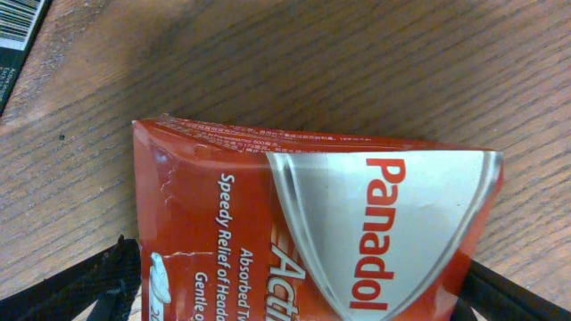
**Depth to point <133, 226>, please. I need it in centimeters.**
10.2 cm.

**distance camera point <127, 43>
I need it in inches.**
3.6 in.

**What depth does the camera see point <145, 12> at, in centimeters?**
8.9 cm.

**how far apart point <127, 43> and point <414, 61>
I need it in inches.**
3.6 in.

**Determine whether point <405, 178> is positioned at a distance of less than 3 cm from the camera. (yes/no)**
No.

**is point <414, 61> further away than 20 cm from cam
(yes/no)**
No.

